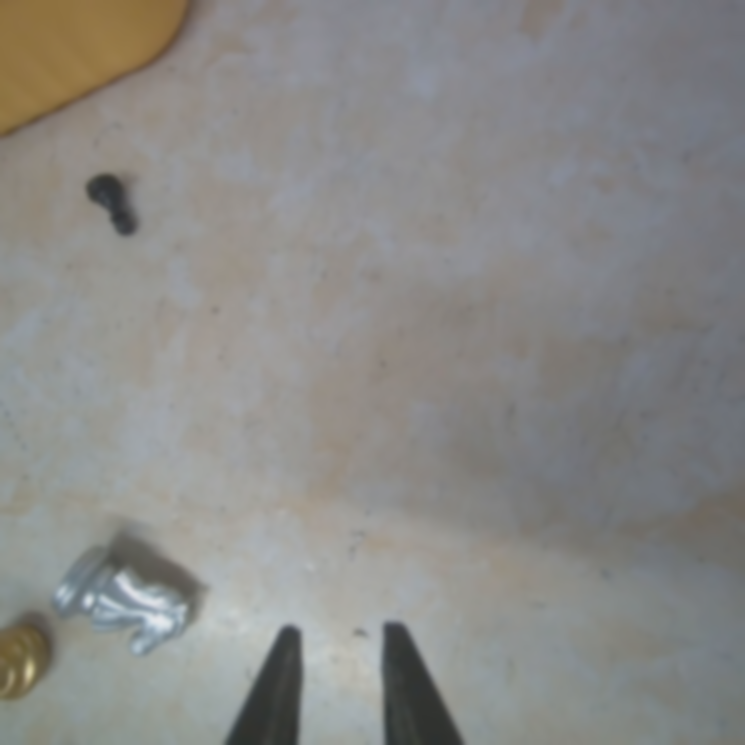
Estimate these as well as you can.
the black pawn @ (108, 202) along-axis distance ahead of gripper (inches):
5.7
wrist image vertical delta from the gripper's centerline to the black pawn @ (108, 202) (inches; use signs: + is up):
2.9
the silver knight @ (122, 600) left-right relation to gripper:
left
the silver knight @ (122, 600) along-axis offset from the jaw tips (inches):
2.1
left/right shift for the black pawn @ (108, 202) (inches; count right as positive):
-4.4
